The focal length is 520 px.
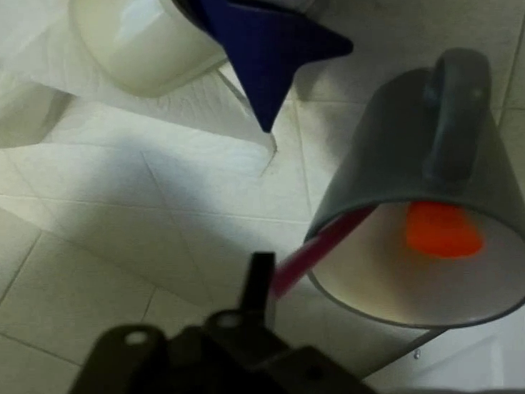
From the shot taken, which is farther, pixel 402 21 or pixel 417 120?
pixel 402 21

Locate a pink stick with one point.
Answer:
(324, 250)

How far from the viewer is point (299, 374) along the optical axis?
90 millimetres

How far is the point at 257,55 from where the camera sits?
201mm

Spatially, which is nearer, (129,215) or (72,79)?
(72,79)

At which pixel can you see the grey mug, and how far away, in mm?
(397, 169), 188 mm

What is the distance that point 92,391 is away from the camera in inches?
3.72

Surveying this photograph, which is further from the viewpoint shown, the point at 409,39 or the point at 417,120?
the point at 409,39

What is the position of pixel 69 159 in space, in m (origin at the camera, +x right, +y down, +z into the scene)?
(-0.132, -0.025, 0.377)

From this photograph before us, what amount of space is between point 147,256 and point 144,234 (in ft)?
0.118

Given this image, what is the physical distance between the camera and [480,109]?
162 mm

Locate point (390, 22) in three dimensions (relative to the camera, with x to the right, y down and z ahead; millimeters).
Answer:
(58, -79, 238)

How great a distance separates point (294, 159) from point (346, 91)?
0.063m

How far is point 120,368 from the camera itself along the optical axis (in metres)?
0.101

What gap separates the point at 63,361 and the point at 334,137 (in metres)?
0.290

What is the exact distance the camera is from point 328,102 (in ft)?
0.924

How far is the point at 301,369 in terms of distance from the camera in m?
0.091

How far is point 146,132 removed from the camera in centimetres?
33.5
